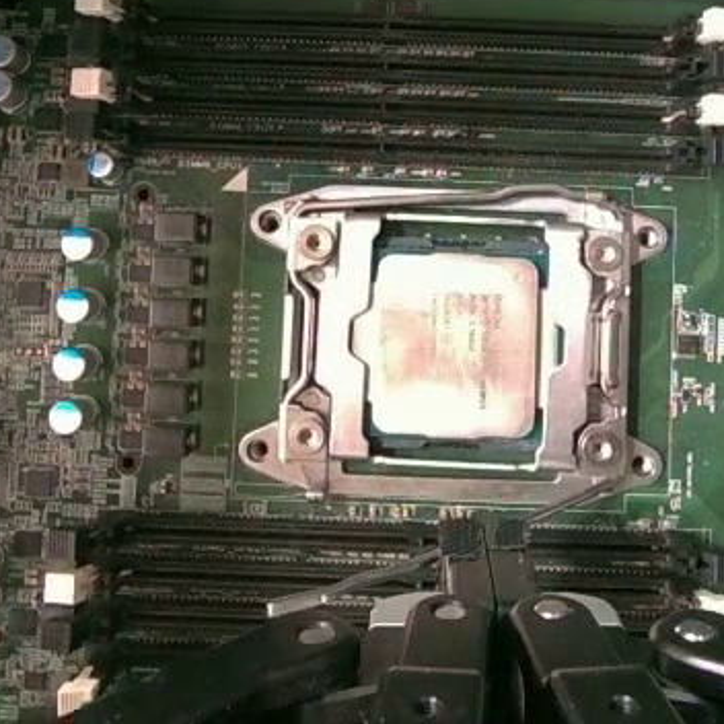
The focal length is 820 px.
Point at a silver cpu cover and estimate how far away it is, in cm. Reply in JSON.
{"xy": [428, 346], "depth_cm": 19.3}
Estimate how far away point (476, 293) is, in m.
0.194
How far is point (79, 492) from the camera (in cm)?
19.8
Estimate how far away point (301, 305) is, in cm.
19.8
